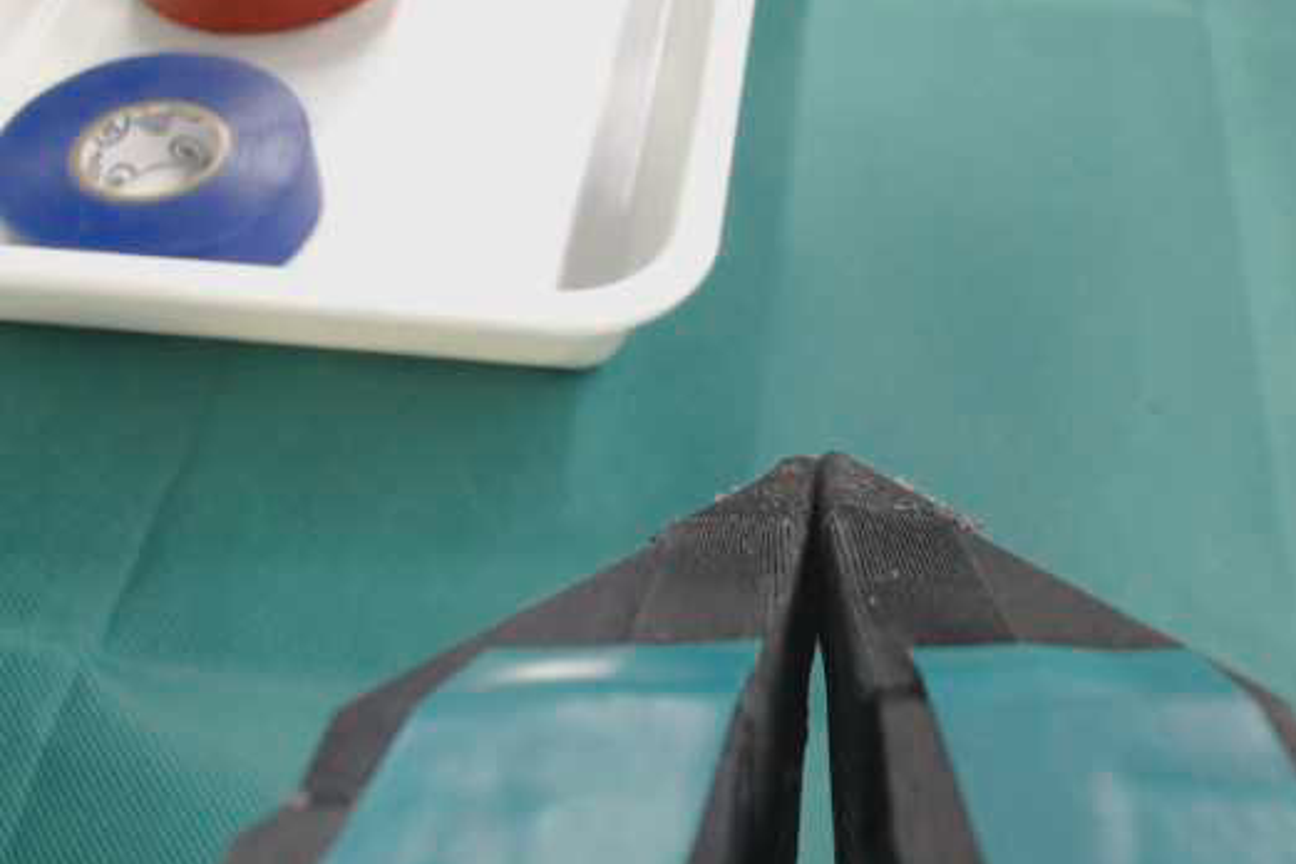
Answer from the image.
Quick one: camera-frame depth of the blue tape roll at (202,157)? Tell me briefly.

Approximately 0.340 metres.

